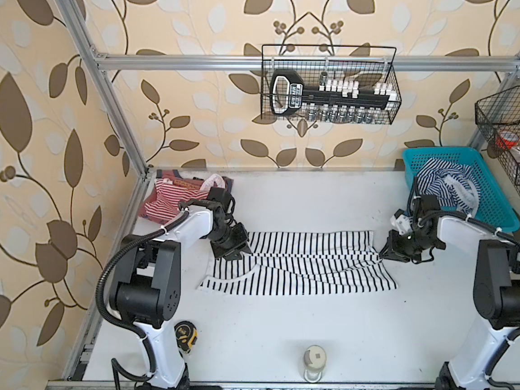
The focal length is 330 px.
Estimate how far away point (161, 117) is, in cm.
109.4
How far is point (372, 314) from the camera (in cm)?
93.2
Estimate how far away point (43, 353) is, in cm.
76.5
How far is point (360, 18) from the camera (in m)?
0.859
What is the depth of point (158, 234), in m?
0.554
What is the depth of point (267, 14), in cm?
84.7
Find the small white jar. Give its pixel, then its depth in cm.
(314, 356), 72.2 cm
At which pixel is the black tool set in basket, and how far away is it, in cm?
(332, 99), 85.0 cm
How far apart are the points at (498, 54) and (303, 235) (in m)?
0.749
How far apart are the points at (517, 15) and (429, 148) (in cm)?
43.2
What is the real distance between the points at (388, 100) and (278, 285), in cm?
57.4
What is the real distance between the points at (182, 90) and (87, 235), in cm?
50.2
